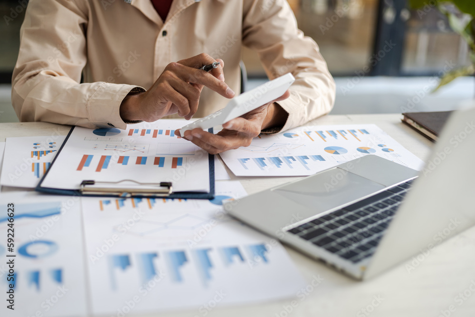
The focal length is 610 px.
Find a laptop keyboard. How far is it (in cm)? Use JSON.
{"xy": [355, 225], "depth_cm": 68.4}
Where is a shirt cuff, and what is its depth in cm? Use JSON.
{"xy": [109, 104], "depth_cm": 95.1}
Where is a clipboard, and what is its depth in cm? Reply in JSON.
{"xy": [126, 190], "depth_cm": 75.9}
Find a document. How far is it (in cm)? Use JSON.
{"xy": [315, 150], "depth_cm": 92.4}
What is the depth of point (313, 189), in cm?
76.6
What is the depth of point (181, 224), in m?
0.70
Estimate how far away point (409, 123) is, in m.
1.06
